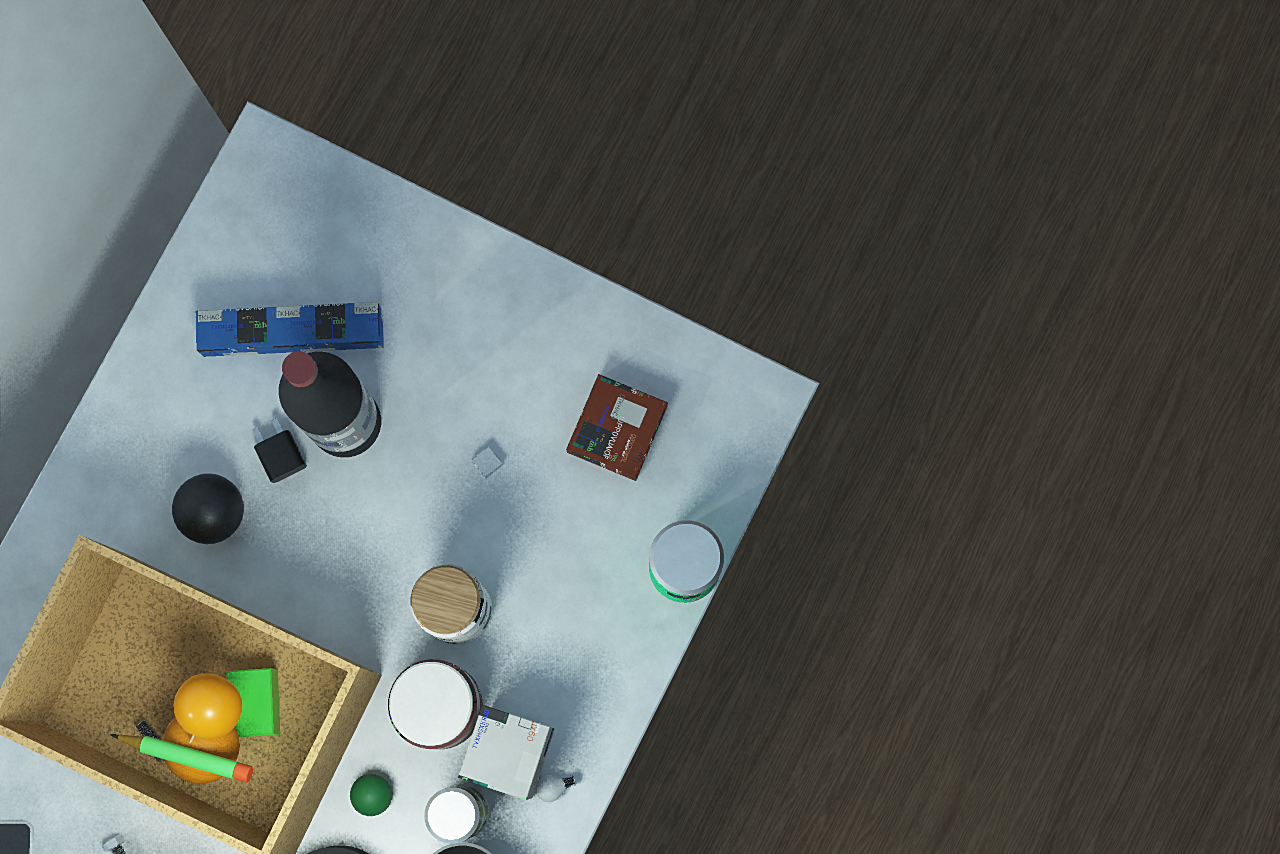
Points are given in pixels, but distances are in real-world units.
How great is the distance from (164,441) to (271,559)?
0.170 meters

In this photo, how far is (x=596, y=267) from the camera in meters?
2.804

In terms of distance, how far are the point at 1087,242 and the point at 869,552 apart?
0.524m

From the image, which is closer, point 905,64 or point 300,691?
point 300,691

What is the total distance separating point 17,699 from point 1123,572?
57.39 inches

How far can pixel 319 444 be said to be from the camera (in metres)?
2.084

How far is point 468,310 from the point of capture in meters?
2.178

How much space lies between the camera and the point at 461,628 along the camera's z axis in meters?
1.982

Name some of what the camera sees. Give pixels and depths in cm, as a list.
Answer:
- bottle (329, 403): 194.1 cm
- block (487, 462): 213.6 cm

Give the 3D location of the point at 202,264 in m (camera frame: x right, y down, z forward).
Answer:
(-0.466, -0.173, 2.186)

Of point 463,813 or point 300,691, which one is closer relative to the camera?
point 463,813

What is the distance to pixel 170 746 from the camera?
78.01 inches

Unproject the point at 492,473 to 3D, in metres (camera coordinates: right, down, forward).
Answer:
(-0.154, 0.049, 2.148)

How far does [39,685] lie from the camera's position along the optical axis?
2.031m

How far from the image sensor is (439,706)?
2010 millimetres

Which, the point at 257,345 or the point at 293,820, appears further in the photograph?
the point at 257,345

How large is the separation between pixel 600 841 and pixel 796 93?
105.1cm

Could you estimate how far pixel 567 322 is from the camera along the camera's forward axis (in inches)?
85.65
